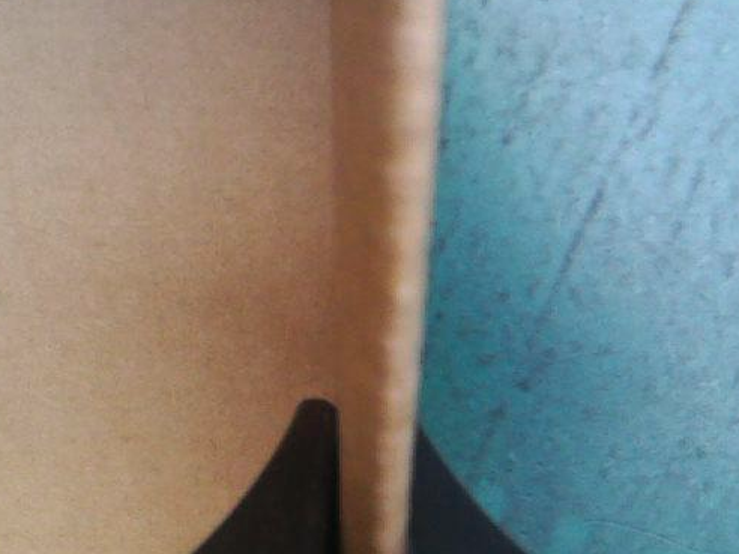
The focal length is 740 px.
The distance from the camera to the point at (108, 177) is 171 millimeters.
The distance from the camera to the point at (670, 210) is 182 millimeters.
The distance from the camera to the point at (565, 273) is 187 millimeters.
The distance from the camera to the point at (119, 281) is 179 millimeters.
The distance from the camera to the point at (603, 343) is 187 millimeters.
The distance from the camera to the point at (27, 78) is 165 millimeters.
